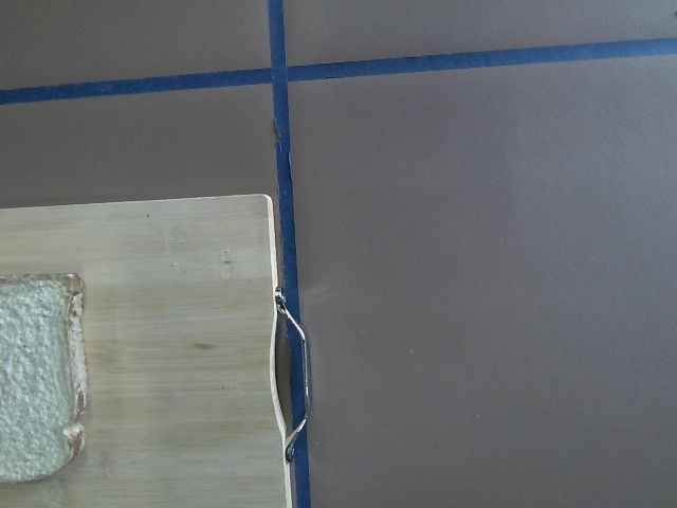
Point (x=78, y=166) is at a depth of 335 millimeters.
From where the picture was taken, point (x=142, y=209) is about 324 millimeters away.
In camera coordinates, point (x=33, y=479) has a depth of 333 millimeters.
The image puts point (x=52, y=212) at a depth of 328 millimeters.
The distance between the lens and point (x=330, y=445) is 332 millimeters.
